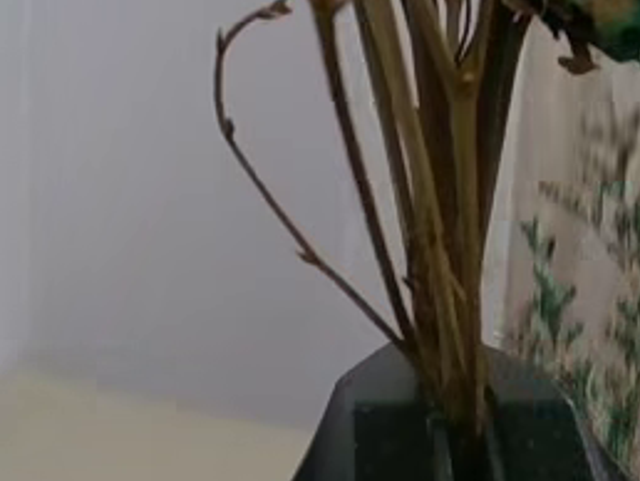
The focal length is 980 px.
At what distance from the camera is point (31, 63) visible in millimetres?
904

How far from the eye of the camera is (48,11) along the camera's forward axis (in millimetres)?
905

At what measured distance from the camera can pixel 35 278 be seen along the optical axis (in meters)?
0.960

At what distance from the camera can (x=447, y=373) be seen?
3.03 inches

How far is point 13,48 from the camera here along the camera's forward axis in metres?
0.881

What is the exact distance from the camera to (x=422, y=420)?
0.244 feet

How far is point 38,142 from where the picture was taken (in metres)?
0.927
